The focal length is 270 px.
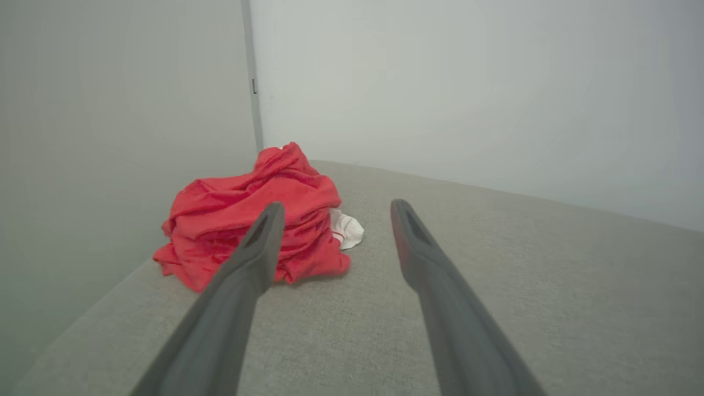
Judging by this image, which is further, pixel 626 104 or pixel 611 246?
pixel 626 104

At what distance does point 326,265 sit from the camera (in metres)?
0.255

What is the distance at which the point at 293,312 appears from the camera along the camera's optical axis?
0.237 m

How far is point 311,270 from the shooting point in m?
0.252

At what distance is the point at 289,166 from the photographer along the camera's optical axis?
11.86 inches

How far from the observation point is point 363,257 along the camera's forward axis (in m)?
0.294

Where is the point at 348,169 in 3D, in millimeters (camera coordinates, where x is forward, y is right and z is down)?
(512, -2, -40)

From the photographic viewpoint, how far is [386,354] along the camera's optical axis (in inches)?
8.20

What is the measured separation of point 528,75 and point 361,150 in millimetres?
394

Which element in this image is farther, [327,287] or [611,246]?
[611,246]

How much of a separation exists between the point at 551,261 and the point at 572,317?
7.6 centimetres

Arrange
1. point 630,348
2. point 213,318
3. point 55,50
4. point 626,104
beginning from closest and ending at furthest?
point 213,318 < point 630,348 < point 55,50 < point 626,104

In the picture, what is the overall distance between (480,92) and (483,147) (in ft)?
0.394

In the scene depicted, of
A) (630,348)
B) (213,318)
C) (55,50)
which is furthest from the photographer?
(55,50)

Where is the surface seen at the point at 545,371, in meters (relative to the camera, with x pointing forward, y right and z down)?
(0.197, 0.150, 0.139)

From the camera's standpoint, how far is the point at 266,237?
8.6 cm

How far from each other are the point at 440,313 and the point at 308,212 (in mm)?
200

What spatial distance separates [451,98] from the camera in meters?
0.586

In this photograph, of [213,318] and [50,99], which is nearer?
[213,318]

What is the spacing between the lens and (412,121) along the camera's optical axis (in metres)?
0.633

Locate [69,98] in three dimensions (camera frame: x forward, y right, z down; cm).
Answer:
(34.2, -37.7, -12.4)

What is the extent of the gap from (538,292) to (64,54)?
0.628m

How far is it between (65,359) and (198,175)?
0.440 metres
